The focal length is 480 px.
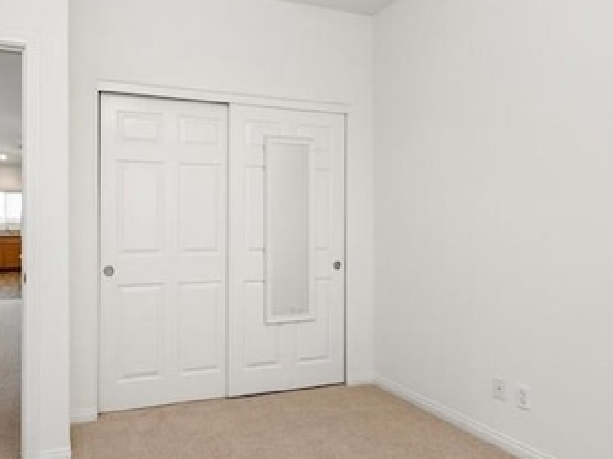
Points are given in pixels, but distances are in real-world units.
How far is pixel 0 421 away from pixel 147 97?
7.42 feet

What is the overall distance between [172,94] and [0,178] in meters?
10.3

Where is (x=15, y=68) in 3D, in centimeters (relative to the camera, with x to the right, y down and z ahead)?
(-302, -168, 445)

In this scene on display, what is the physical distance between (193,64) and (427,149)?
1.67 metres

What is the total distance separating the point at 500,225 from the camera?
2941mm

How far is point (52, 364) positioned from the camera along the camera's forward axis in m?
2.20

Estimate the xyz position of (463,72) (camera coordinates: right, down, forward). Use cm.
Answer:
(90, -95, 314)

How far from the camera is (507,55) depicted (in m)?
2.88

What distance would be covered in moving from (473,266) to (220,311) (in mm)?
1619

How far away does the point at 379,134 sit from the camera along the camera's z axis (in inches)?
151

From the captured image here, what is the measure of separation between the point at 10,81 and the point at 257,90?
3.45m

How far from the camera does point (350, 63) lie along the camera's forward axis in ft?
12.5

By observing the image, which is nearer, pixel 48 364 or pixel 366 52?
pixel 48 364

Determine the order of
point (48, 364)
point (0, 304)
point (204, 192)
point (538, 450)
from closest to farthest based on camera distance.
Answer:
point (48, 364) < point (538, 450) < point (204, 192) < point (0, 304)

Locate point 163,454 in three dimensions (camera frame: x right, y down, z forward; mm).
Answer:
(-764, 1187, 2426)

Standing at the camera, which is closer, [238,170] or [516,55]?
[516,55]

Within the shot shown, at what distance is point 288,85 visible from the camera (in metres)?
3.52

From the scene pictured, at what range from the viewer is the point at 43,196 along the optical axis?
2160mm

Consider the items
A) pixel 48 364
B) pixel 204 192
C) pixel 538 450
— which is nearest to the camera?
pixel 48 364

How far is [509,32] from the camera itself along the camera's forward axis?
113 inches

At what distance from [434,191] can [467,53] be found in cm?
85

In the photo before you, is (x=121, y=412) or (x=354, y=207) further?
(x=354, y=207)

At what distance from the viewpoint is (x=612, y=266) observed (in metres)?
2.45
